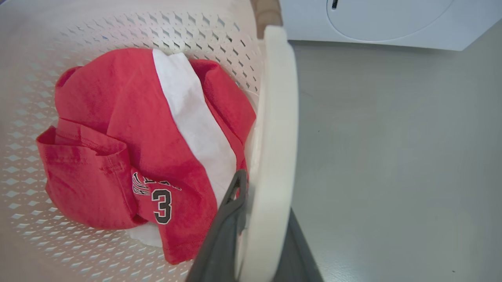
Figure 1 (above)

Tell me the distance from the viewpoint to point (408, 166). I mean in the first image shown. Around 19.1 cm
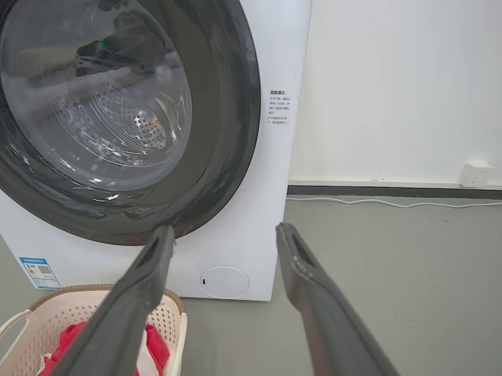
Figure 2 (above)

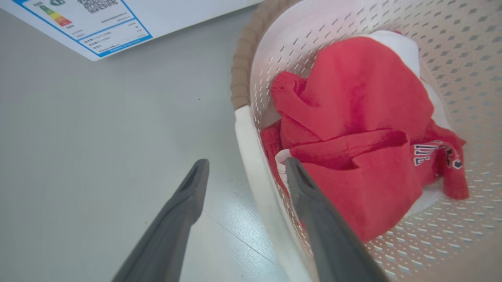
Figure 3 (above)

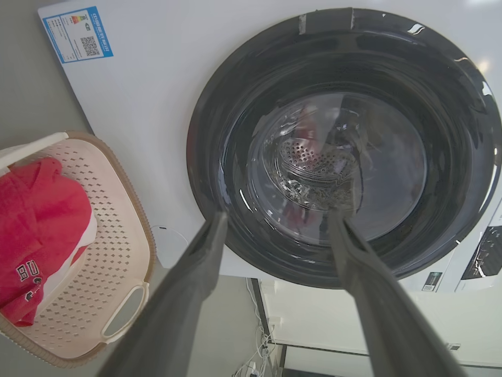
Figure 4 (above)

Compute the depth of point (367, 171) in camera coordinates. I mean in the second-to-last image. Around 15.8 cm
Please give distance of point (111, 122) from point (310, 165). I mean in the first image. Around 19.8 cm
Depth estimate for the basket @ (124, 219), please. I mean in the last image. Around 47.5 cm
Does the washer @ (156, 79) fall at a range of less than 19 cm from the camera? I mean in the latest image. No
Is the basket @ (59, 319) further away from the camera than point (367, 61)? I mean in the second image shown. No
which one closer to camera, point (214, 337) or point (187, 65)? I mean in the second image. Point (187, 65)
